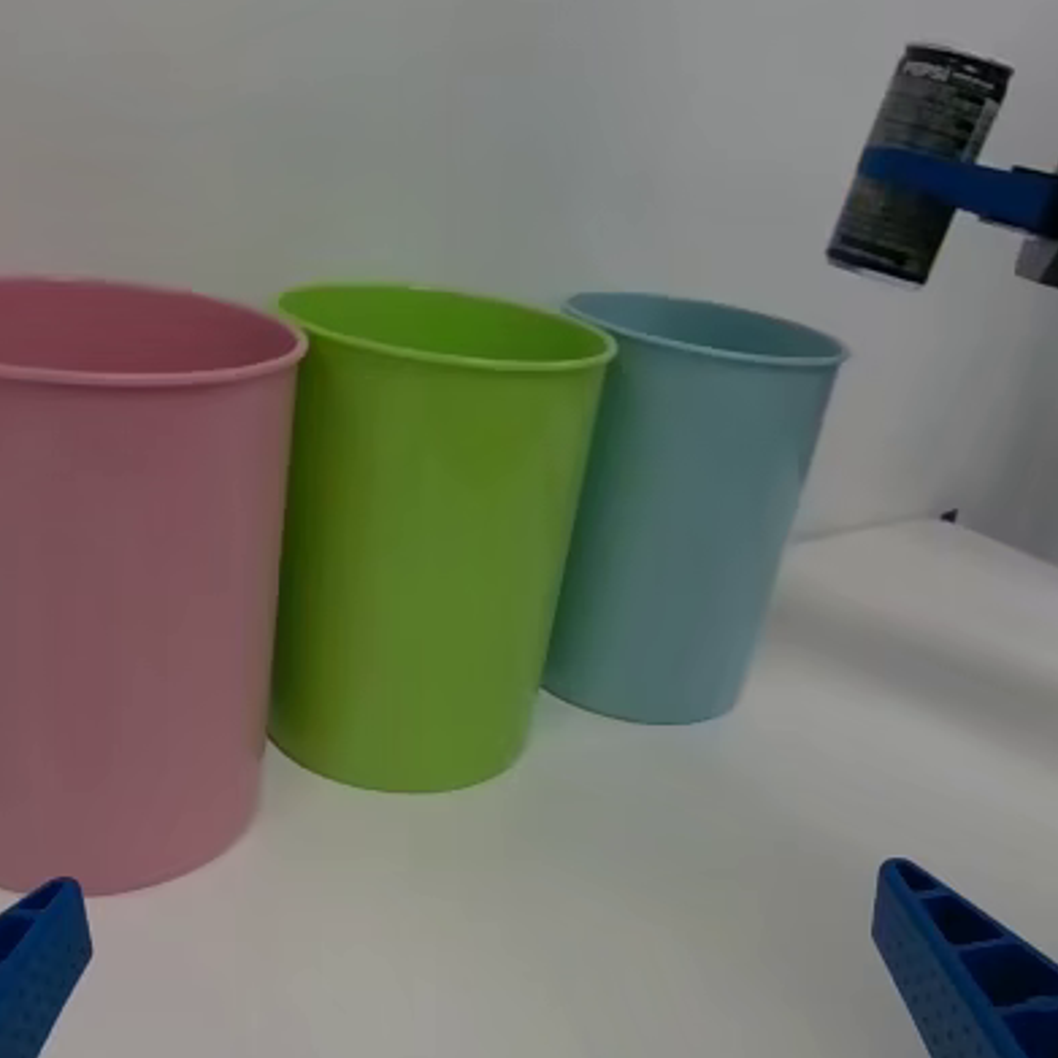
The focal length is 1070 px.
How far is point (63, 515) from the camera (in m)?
0.36
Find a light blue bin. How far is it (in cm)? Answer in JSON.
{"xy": [680, 501], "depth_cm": 54.8}
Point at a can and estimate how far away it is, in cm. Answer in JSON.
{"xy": [934, 112], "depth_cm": 45.8}
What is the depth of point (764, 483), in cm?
55.0
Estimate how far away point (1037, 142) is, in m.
0.91
